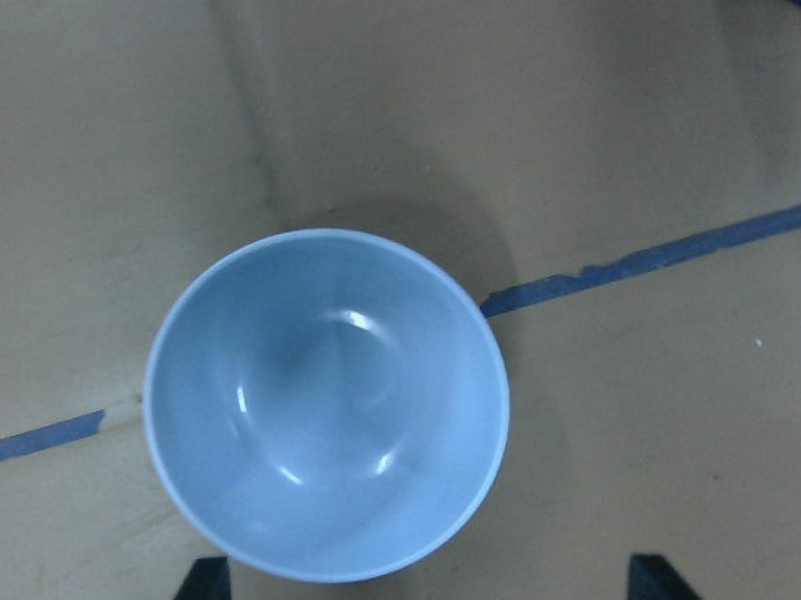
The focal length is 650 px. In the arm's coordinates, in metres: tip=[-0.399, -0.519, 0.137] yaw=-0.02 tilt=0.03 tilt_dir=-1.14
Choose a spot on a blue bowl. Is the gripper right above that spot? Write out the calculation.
Blue bowl: at (327, 396)
Spot straight below the gripper: (406, 421)
Gap right in the picture ~ -0.035 m
Gap up in the picture ~ 0.011 m
Picture right, in the arm's axes = (cos(yaw), sin(yaw)) = (cos(-0.02), sin(-0.02)) = (1.000, -0.020)
Picture up, in the arm's axes = (-sin(yaw), cos(yaw)) = (0.020, 1.000)
Move = gap right * picture right + gap up * picture up = -0.035 * (1.000, -0.020) + 0.011 * (0.020, 1.000) = (-0.035, 0.012) m
Target = tip + move = (-0.399, -0.519) + (-0.035, 0.012) = (-0.434, -0.507) m
Distance to move = sqrt((-0.035)**2 + 0.012**2) = 0.037 m
Lined up (within 0.02 m)? 0.037 >= 0.02, so no
